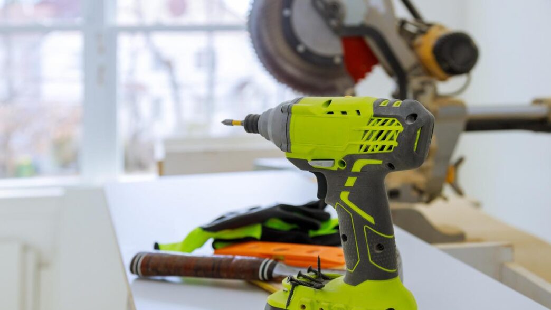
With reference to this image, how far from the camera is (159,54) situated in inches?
118

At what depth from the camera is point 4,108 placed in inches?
114

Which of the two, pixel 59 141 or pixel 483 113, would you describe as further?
pixel 59 141

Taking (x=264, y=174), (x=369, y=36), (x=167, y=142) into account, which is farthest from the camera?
(x=167, y=142)

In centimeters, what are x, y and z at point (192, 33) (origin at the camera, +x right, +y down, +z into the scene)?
(-40, -59, 300)

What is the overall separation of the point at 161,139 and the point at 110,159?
0.29 meters

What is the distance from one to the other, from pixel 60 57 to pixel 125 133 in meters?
0.47

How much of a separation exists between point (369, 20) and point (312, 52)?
0.16 meters

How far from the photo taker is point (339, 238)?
40.8 inches

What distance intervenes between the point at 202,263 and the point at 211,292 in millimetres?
53

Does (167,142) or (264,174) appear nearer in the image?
(264,174)

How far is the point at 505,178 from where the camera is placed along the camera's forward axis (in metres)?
2.82

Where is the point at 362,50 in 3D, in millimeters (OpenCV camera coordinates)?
(230, -273, 1620)

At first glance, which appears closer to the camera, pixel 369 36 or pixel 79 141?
pixel 369 36

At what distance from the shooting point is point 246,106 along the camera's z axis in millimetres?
3139

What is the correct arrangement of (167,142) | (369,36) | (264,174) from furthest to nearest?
1. (167,142)
2. (264,174)
3. (369,36)

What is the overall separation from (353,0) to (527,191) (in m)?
1.50

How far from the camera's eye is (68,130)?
117 inches

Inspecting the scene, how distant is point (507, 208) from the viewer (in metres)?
2.80

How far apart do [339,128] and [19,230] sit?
1906mm

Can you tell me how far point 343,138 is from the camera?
684mm

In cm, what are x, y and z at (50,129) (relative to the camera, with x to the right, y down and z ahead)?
(-108, -12, 296)

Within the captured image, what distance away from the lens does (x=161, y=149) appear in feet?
8.84
